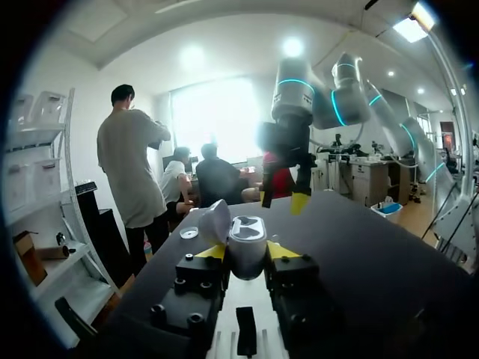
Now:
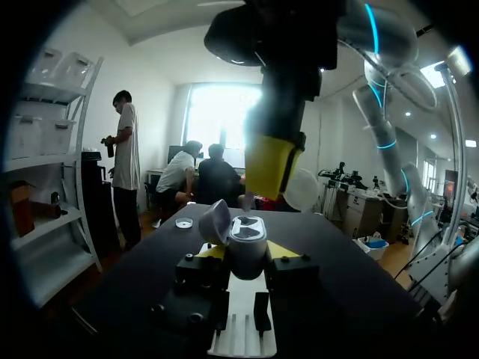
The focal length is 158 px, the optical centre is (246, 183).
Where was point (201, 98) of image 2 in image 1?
[184, 103]
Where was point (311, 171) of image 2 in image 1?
[310, 150]
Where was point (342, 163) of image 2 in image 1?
[338, 135]
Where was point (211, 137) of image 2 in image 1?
[201, 140]
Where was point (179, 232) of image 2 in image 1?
[186, 242]
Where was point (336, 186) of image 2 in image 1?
[337, 159]
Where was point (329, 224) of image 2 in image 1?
[339, 198]
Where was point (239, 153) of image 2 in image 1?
[235, 147]
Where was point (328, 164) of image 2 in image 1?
[324, 139]
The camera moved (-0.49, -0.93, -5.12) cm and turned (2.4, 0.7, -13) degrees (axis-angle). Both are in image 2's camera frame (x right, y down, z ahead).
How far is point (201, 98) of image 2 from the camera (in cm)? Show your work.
In image 1: (184, 103)
Lens distortion: too large to triangulate
Estimated depth ~ 279.7 cm
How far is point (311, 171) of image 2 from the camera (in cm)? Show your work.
In image 1: (310, 150)
Lens distortion: small
Without the rotation = (310, 150) rotated by (-2.4, -0.7, 13) degrees = (312, 172)
Disparity in x = 312 - 311 = 1 px, too small to triangulate
Estimated depth ~ 284.3 cm
